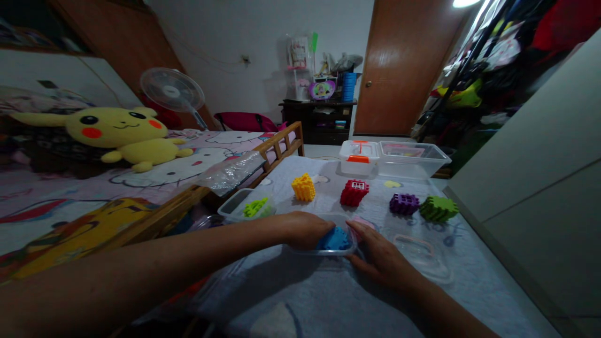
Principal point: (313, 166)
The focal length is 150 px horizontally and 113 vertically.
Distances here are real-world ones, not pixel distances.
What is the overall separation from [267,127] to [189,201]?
113.1 centimetres

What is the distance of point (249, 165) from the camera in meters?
0.561

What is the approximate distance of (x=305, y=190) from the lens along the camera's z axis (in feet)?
1.345

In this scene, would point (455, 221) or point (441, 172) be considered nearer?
point (455, 221)

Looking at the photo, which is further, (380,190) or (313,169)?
(313,169)

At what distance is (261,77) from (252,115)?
1204 millimetres

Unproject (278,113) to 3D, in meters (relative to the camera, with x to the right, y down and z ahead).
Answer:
(-0.516, -1.041, 2.155)

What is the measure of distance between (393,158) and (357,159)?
13.3 cm

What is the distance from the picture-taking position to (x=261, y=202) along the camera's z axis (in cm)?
37.8

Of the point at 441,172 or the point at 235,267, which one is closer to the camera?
the point at 235,267

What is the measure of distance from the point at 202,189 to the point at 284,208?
0.772 ft

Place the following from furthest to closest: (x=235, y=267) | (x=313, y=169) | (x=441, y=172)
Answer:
(x=441, y=172), (x=313, y=169), (x=235, y=267)

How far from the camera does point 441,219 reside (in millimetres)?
369

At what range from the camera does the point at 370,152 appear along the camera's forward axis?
547 mm

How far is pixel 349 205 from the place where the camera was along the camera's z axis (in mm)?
422

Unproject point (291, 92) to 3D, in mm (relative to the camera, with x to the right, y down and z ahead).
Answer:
(-270, -1268, 1873)

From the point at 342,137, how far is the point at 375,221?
170.3 centimetres

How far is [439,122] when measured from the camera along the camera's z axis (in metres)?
1.917

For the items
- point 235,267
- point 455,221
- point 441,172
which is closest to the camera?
point 235,267

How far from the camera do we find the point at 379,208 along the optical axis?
41.6cm

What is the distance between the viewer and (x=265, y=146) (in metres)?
0.695

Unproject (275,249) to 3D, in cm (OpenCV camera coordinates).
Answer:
(-8.3, 24.2, 31.9)

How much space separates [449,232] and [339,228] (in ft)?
0.896
